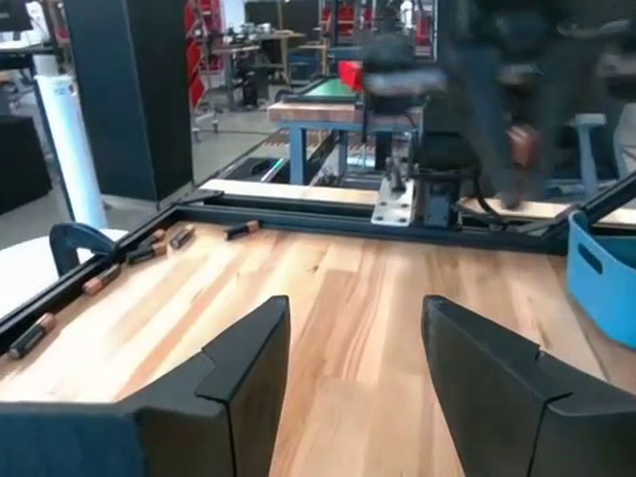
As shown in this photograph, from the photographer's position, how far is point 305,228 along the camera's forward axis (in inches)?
23.03

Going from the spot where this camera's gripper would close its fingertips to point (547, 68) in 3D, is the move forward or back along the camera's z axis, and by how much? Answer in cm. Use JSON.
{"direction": "forward", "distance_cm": 11.3}

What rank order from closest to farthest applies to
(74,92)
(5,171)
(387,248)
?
(387,248), (74,92), (5,171)

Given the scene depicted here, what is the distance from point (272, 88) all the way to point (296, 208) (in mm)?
5319

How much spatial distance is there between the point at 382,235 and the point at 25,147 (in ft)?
11.073

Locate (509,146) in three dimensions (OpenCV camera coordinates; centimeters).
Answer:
(9.6, -4.6, 21.3)

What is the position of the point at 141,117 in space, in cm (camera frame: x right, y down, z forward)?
(-113.7, -77.9, 276.9)

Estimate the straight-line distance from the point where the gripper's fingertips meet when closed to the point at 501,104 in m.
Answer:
0.168

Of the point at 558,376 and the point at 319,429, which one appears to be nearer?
the point at 558,376

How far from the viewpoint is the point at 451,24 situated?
0.806 ft

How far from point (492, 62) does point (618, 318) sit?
0.265m

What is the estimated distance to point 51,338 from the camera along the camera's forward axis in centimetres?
38.8

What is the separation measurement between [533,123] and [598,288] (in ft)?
0.780

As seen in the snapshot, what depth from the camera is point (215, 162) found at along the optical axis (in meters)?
3.640

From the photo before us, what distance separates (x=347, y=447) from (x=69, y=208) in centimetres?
239.8

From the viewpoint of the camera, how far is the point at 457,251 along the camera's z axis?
1.743ft

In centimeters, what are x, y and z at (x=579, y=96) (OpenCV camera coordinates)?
(14.1, -7.7, 22.8)

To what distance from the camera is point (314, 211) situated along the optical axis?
0.627 meters

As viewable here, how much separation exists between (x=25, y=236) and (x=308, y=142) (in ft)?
6.612

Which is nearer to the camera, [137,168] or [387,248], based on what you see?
[387,248]

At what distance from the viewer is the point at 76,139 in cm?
209.6

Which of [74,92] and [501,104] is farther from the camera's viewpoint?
[74,92]

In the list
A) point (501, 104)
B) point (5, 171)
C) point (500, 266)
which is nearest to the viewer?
point (501, 104)

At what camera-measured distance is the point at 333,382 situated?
1.102 feet

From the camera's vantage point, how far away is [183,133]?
3175 mm

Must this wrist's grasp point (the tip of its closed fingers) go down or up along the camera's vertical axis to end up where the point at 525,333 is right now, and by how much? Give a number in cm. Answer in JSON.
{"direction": "down", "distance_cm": 6.6}

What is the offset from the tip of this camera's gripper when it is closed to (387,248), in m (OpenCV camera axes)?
(0.076, -0.007, 0.429)
